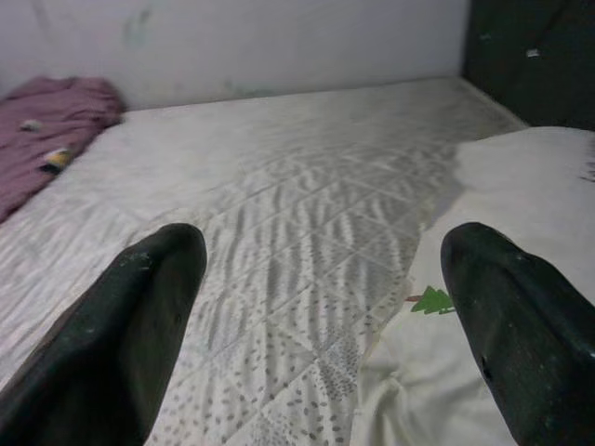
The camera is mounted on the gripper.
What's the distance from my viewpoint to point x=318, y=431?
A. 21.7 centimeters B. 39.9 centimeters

B

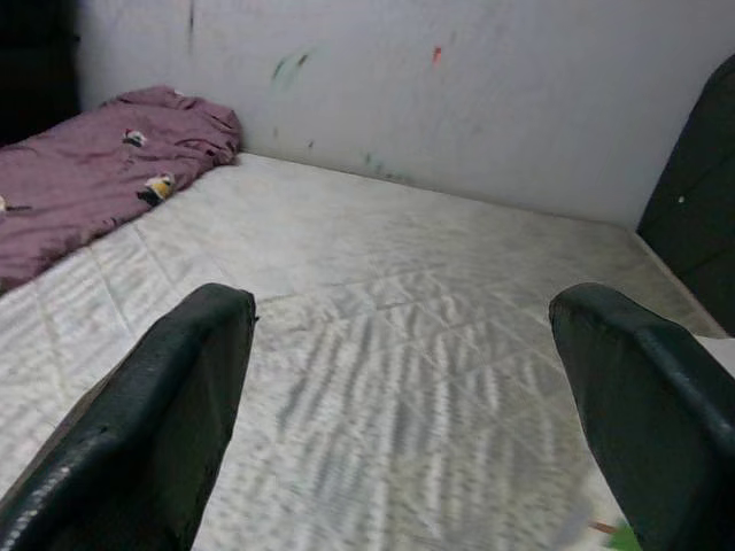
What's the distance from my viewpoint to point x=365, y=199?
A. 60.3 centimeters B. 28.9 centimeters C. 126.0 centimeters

C

